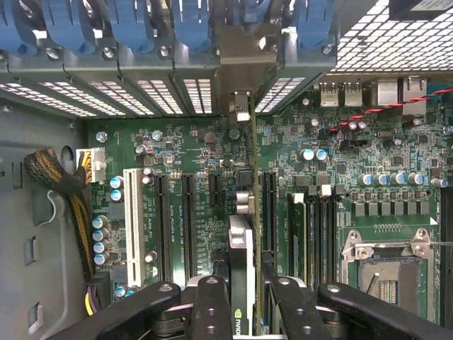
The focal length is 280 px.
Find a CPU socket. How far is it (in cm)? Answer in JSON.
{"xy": [386, 262], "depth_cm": 21.8}
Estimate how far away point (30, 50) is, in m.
0.097
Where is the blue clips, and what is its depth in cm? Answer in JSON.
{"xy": [192, 21], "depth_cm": 9.0}
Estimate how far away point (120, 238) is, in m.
0.212
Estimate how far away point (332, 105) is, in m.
0.200
